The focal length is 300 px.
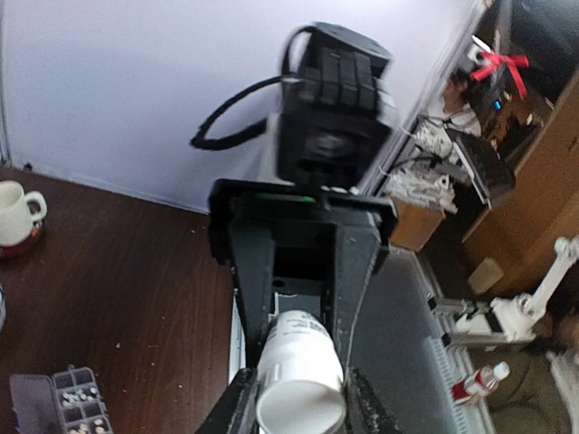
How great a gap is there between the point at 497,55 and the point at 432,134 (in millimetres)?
283

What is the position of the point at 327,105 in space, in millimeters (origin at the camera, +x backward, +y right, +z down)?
(-77, 8, -32)

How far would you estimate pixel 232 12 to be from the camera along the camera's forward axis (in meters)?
0.478

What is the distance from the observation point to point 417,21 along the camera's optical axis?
0.495 meters

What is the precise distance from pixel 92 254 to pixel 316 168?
0.564 meters

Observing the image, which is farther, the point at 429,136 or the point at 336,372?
the point at 429,136

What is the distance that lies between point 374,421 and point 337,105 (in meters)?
0.082

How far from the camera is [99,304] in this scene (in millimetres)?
433

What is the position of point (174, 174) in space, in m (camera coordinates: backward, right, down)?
(-0.695, -0.302, -0.125)

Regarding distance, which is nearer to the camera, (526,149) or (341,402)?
(341,402)

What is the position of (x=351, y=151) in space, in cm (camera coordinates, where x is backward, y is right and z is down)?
(-9.6, 1.7, -2.4)

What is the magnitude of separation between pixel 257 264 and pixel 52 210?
0.653 m

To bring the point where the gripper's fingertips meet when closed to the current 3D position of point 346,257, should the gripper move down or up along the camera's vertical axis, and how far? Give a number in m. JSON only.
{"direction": "up", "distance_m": 0.039}

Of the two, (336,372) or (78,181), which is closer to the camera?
(336,372)

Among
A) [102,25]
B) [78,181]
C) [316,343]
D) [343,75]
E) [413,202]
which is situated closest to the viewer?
[343,75]

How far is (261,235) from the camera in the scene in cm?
13.6

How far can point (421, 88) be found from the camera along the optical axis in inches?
23.25

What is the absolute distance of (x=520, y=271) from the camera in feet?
6.840

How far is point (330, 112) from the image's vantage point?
79 millimetres

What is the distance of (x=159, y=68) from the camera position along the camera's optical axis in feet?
1.747

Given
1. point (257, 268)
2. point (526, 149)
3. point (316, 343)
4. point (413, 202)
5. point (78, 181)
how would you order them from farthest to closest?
point (526, 149) > point (413, 202) > point (78, 181) > point (257, 268) > point (316, 343)

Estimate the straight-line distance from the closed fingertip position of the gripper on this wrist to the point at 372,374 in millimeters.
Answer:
512

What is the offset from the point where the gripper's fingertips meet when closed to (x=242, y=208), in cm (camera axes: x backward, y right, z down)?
(-5.0, -2.8, -6.1)

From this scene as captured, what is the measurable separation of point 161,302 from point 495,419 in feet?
2.762

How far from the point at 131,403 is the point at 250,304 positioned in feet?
1.253

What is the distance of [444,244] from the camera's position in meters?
2.617

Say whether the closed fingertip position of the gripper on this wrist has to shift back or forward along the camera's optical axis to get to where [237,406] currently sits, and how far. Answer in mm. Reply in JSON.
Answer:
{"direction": "back", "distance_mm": 23}
